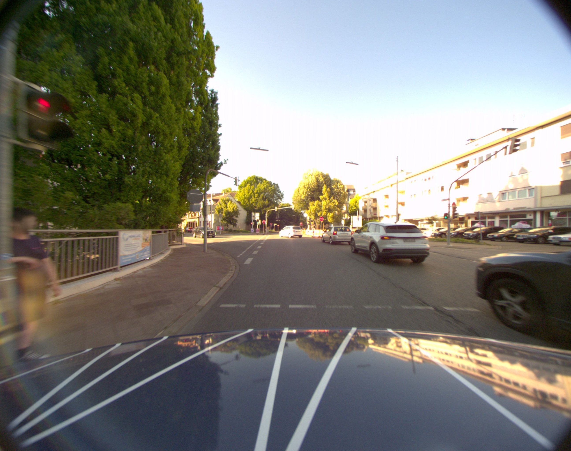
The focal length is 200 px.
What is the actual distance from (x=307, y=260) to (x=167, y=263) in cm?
619

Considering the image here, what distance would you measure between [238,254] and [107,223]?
264 inches

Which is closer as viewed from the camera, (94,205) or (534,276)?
(534,276)

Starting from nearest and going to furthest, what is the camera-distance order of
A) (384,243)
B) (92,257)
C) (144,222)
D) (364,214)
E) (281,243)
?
1. (92,257)
2. (384,243)
3. (144,222)
4. (281,243)
5. (364,214)

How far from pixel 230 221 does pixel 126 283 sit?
53497 mm

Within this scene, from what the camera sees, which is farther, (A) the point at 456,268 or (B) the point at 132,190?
(B) the point at 132,190

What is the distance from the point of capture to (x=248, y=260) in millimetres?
9835

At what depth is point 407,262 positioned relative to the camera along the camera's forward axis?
675cm

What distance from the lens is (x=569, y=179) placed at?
19.3 m

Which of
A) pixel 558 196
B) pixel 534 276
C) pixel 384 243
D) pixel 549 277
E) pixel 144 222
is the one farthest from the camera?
pixel 558 196

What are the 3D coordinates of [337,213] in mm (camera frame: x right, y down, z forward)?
(12886, -3691, 50722)

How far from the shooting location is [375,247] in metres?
7.46

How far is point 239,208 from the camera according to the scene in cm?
6252

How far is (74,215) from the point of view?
25.4 feet

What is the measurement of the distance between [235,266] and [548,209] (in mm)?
32106

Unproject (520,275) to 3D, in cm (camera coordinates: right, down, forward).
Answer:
(316, 64, 272)

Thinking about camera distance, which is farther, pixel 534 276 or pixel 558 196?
pixel 558 196

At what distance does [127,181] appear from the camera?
335 inches

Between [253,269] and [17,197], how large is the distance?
280 inches

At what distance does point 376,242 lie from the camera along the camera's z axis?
7461 millimetres

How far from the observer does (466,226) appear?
32199 millimetres

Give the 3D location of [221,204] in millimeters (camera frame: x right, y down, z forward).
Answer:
(-18228, -6411, 55654)

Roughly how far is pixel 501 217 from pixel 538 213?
15.5 feet
